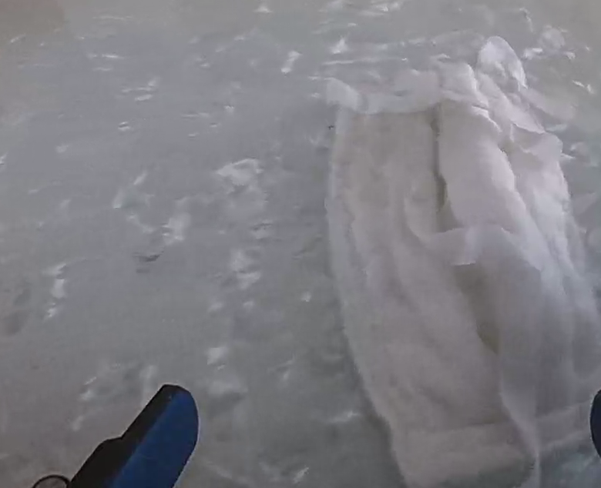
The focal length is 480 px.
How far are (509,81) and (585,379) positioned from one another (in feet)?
0.445

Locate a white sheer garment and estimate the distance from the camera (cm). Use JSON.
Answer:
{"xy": [462, 259], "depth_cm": 15.7}

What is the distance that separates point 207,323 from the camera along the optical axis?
16.4 cm

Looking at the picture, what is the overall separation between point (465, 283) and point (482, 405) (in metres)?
0.042

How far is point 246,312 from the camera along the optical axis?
6.44 inches

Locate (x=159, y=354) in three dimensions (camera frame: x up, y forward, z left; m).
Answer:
(-0.039, 0.163, 0.052)

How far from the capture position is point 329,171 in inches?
7.17

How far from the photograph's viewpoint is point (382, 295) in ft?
0.511

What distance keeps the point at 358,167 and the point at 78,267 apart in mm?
125

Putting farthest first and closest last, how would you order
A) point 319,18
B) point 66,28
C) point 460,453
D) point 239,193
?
point 66,28, point 319,18, point 239,193, point 460,453

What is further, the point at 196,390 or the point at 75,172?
the point at 75,172

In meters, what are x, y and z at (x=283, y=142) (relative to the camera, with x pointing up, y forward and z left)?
(0.042, 0.193, 0.008)

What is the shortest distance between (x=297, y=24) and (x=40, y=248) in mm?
168

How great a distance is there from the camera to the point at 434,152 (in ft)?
0.585

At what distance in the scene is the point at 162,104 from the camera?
219 millimetres

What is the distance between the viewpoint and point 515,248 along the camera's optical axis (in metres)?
0.155

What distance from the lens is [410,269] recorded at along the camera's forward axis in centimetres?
15.9

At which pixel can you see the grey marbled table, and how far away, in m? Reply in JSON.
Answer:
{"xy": [123, 128], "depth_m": 0.217}
